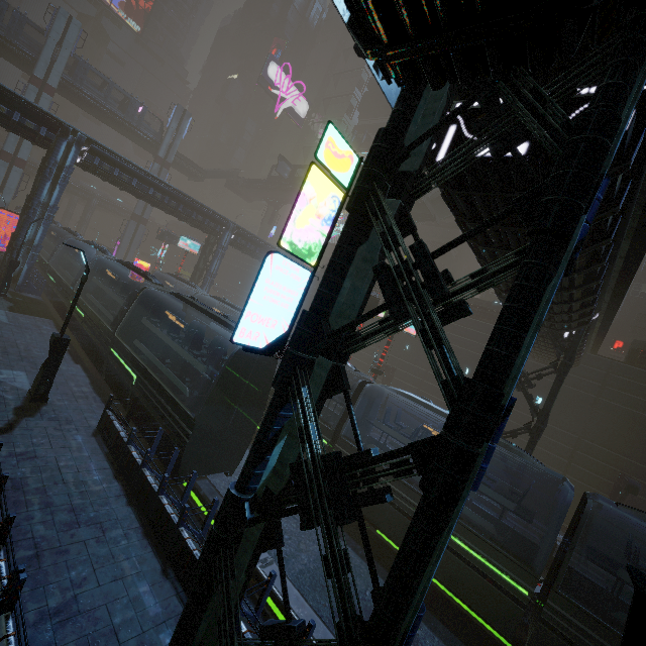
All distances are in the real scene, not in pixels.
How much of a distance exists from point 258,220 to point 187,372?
69.2 metres

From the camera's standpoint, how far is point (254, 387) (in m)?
11.5

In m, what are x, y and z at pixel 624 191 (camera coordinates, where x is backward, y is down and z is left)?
(-5.91, -2.41, -5.51)

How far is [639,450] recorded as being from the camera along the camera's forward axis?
2144cm

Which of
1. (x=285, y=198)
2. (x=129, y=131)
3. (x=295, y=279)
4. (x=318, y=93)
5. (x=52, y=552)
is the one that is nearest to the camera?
(x=295, y=279)

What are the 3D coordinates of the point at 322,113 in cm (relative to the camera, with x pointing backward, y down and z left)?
(-7319, -4746, 11)

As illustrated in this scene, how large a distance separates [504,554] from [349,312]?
10.2 m

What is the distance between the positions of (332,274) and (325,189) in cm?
121

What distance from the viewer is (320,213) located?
4.56 m

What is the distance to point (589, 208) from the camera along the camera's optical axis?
390 cm

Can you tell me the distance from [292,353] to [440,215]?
39.2 meters

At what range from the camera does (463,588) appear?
35.2 feet

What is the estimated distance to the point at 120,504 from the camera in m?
8.66

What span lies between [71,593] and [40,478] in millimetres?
3553

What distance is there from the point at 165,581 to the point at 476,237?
10964 mm

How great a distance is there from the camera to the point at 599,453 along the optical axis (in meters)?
22.4

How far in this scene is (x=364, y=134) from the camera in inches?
2199

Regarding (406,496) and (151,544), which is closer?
(151,544)

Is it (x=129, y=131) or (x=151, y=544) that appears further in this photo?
(x=129, y=131)

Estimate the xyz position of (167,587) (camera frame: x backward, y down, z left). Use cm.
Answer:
(-699, 574, 338)

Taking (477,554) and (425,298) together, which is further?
(477,554)

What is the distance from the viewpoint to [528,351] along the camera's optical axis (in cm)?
388

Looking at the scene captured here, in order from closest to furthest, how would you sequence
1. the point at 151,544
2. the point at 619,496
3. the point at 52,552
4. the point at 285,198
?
the point at 52,552, the point at 151,544, the point at 619,496, the point at 285,198
